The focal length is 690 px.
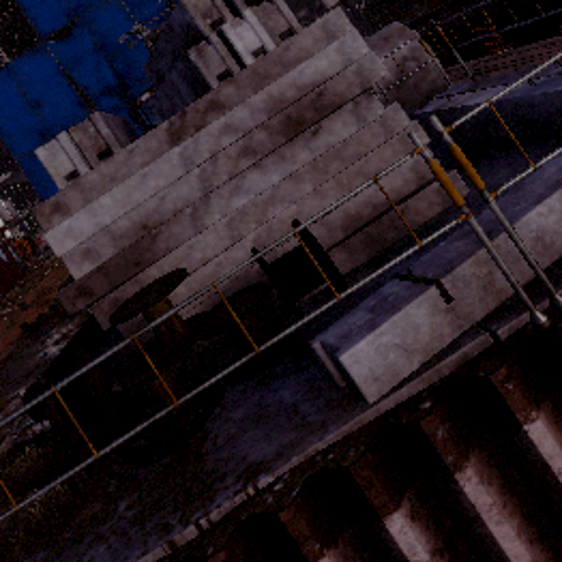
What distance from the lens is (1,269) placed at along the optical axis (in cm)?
3528

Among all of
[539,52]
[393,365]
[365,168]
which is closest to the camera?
[393,365]

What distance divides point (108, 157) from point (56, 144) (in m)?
0.60

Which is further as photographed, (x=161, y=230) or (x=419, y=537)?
(x=161, y=230)

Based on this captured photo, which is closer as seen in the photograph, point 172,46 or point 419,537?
point 419,537

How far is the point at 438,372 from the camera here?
509 cm

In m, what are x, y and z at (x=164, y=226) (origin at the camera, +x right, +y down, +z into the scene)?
(-1.25, -0.59, 7.31)

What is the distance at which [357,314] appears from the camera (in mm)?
5500

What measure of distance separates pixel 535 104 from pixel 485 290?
11.1 ft

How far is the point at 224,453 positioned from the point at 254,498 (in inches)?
28.7

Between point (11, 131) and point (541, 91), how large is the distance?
5744cm

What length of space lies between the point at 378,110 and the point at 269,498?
4113 millimetres

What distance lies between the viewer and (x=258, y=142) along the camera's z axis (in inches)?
287

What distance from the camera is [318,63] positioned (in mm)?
7257

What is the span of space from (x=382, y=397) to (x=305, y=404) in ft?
2.38

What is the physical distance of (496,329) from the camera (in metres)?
5.10

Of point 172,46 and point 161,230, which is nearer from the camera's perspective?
point 161,230

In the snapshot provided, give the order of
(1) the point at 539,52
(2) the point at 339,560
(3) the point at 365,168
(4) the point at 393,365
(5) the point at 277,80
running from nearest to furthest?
(2) the point at 339,560
(4) the point at 393,365
(5) the point at 277,80
(3) the point at 365,168
(1) the point at 539,52

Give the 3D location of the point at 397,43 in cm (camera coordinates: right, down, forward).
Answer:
(215, -442, 1287)

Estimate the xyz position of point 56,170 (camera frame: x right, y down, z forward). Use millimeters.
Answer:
(-2356, -1146, 6940)

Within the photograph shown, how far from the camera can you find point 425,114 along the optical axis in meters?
10.3

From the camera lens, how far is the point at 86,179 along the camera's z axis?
278 inches

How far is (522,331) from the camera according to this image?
5.04 m
